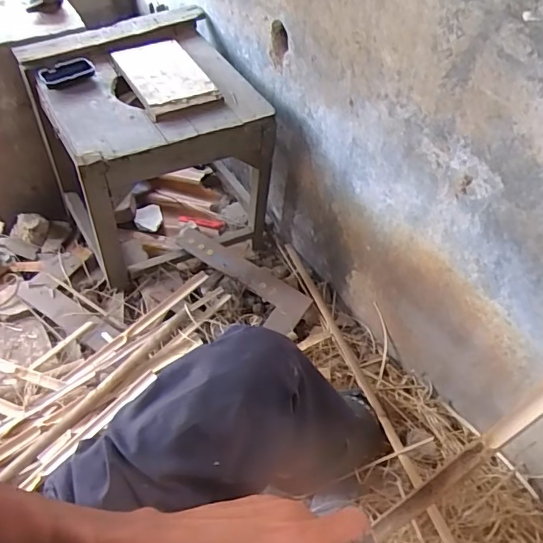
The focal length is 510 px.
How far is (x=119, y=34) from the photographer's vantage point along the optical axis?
1.174 meters

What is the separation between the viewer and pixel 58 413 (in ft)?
3.237

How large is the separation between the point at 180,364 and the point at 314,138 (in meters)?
0.653

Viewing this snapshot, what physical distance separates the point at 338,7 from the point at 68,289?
0.857m

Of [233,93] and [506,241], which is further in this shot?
[233,93]

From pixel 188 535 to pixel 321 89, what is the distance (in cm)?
87.6

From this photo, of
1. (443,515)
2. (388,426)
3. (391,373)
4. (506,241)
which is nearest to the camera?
(506,241)

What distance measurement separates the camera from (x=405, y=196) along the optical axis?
93.4cm

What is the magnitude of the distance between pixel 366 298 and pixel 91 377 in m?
0.626

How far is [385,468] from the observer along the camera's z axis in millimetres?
985

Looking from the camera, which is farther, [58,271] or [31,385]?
[58,271]

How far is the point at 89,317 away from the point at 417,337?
2.426 ft

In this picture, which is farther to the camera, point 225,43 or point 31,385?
point 225,43

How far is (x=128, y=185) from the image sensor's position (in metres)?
1.025

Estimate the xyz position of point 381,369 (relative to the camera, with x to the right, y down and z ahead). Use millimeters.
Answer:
(247, 220, 1156)

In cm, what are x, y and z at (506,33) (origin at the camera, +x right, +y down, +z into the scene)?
(29.3, -29.7, 64.6)

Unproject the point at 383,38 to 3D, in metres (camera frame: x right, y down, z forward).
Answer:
(0.176, -0.367, 0.813)

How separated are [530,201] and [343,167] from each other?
15.96 inches

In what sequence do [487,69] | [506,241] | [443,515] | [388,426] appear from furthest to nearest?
[388,426], [443,515], [506,241], [487,69]

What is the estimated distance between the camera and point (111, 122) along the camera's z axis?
1.044 metres

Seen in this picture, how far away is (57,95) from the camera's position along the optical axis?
1091 millimetres

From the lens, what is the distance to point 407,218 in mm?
950

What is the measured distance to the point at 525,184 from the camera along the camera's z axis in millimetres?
712
